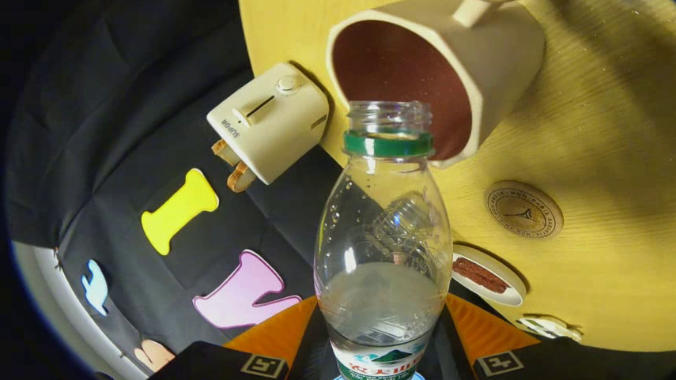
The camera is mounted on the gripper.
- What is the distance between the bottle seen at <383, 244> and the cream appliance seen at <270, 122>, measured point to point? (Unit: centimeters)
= 33.5
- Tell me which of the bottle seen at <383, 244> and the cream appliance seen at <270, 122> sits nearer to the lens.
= bottle
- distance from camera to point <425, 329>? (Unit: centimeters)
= 9.8
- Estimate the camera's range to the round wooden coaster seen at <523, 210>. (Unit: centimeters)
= 21.9
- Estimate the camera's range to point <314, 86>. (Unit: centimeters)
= 39.0
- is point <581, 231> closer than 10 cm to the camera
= No.
